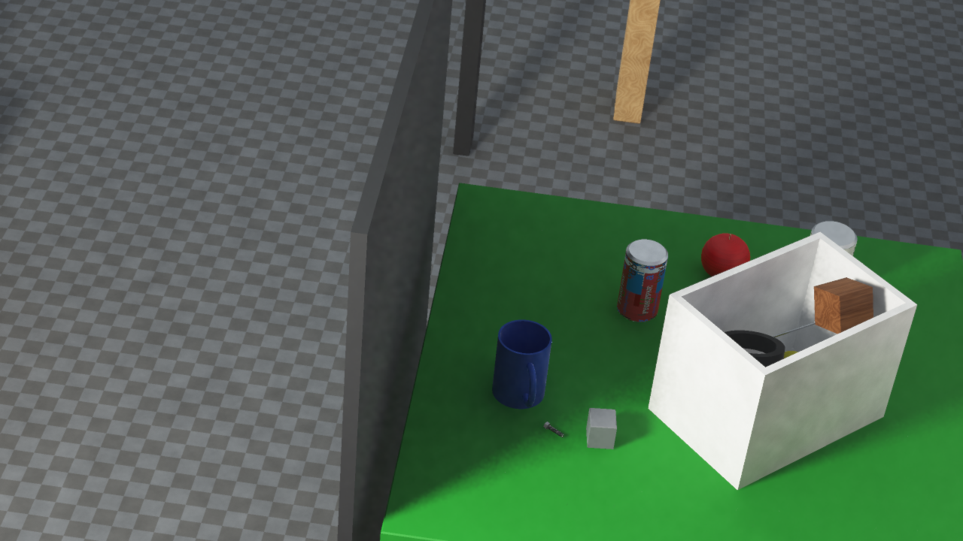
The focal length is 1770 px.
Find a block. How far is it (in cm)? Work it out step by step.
Location: (601, 428)
Opposite edges: (600, 448), (602, 409)
Size in pixels = sqrt((602 - 600)^2 + (448 - 409)^2) = 39 px
Actual size: about 5.7 cm
Distance = focal length * actual size / size in pixels = 1770 * 5.7 / 39 = 258.7 cm
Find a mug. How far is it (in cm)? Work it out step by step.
Location: (521, 364)
Opposite edges: (516, 408), (527, 320)
Size in pixels = sqrt((527 - 516)^2 + (408 - 320)^2) = 89 px
Actual size: about 13.2 cm
Distance = focal length * actual size / size in pixels = 1770 * 13.2 / 89 = 262.5 cm
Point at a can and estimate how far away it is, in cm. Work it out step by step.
Location: (642, 280)
Opposite edges: (635, 322), (649, 239)
Size in pixels = sqrt((649 - 635)^2 + (322 - 239)^2) = 84 px
Actual size: about 13.4 cm
Distance = focal length * actual size / size in pixels = 1770 * 13.4 / 84 = 282.4 cm
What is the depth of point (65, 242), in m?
3.992
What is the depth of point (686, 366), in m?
2.540
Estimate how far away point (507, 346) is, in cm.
264.6
